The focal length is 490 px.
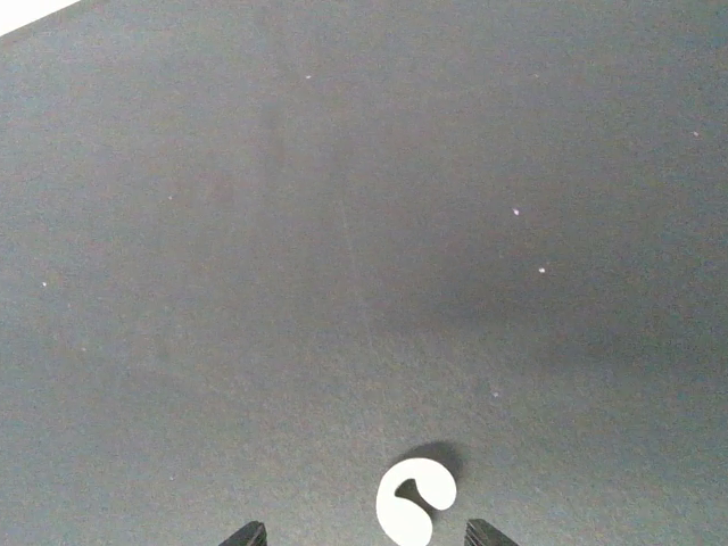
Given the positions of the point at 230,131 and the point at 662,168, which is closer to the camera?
the point at 662,168

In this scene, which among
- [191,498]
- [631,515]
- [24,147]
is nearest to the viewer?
[631,515]

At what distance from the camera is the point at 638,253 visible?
16.5 cm

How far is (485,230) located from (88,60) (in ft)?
0.867

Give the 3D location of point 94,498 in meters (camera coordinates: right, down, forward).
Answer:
(-0.117, 0.099, 0.210)

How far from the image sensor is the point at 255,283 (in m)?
0.211

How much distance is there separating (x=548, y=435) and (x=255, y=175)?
6.36 inches

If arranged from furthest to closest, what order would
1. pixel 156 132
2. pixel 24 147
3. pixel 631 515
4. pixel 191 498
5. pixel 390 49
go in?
pixel 24 147, pixel 156 132, pixel 390 49, pixel 191 498, pixel 631 515

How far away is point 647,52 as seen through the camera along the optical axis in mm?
181

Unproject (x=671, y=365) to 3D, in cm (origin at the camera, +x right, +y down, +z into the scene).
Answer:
(9.5, 2.9, 15.3)

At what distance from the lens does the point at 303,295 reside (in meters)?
0.202

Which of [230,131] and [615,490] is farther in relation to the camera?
[230,131]

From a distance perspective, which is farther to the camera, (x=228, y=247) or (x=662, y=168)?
(x=228, y=247)

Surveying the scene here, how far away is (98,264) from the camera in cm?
24.6

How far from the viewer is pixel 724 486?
141 mm

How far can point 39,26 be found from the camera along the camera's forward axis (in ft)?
1.059

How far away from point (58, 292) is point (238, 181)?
0.115 metres

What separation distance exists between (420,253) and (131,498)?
0.159 meters

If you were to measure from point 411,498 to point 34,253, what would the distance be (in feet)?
0.777

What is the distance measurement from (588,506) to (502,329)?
0.060m

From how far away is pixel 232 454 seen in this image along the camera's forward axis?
0.637 feet

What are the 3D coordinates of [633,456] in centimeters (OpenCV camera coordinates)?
(8.2, 5.6, 15.0)

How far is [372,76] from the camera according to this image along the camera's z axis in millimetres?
219
